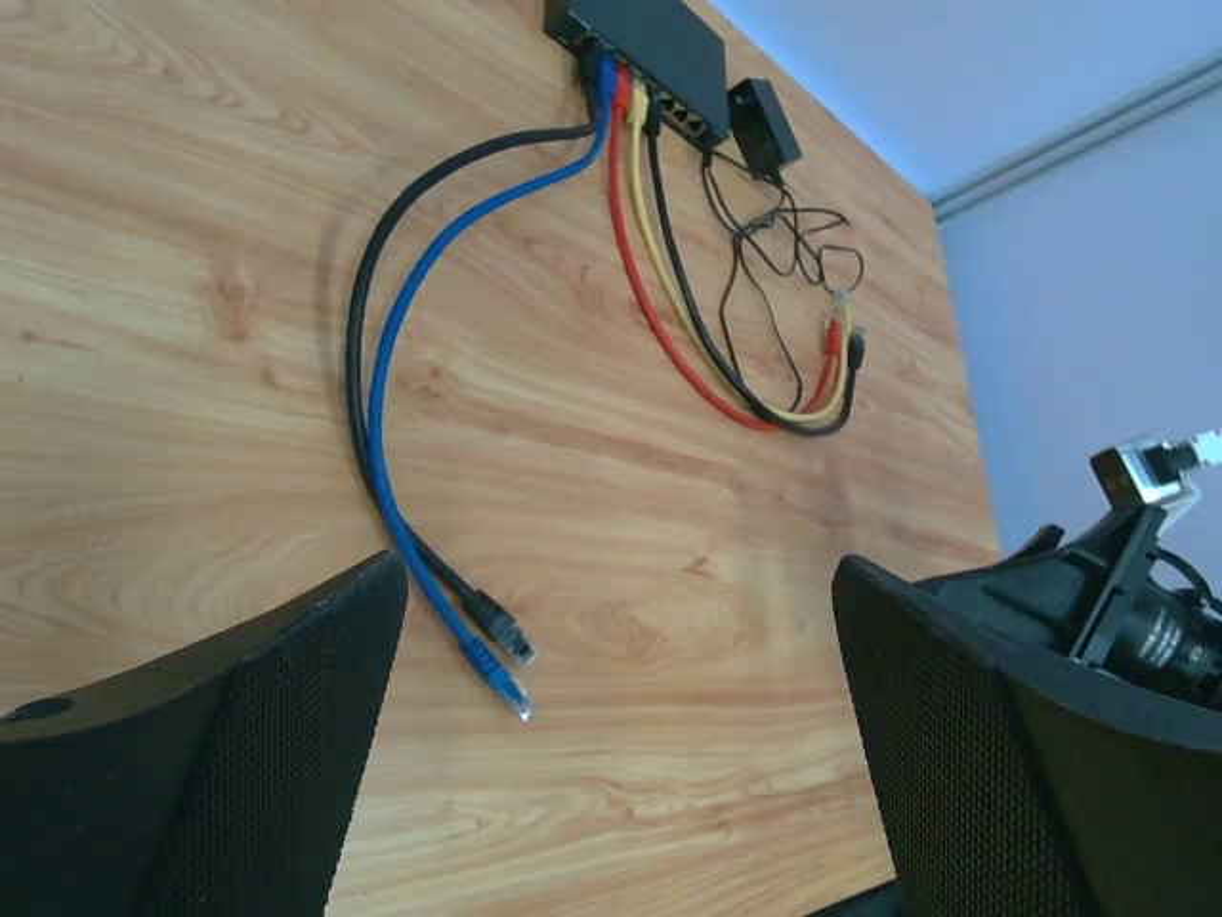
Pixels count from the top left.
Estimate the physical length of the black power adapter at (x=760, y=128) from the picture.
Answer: I'd put the black power adapter at (x=760, y=128) at 7.7 cm.
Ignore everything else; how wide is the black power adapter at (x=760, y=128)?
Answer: Best guess: 4.1 cm.
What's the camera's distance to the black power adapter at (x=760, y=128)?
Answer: 59.5 cm from the camera.
